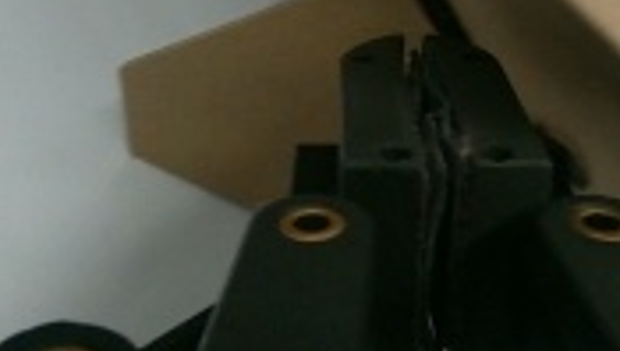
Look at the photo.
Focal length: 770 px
(1) Say the depth of the surface at (405, 239). Report lengths in mm.
Solution: around 74 mm
(2) What's the distance from my viewpoint to the surface at (143, 292)? Report lengths in mm.
Solution: around 165 mm
(3) Is the surface at (118, 327) nearer to the camera than the surface at (409, 23), or the other way round?
Solution: the surface at (409, 23)
(4) Work out how far the surface at (118, 327) is from the surface at (409, 23). Report lengths in mm.
Solution: around 89 mm
(5) Estimate depth: the surface at (310, 93). Report lengths in mm.
Solution: around 139 mm
(6) How far into the scene is the surface at (345, 33), counting from the camera? Report lengths in mm.
Solution: around 121 mm
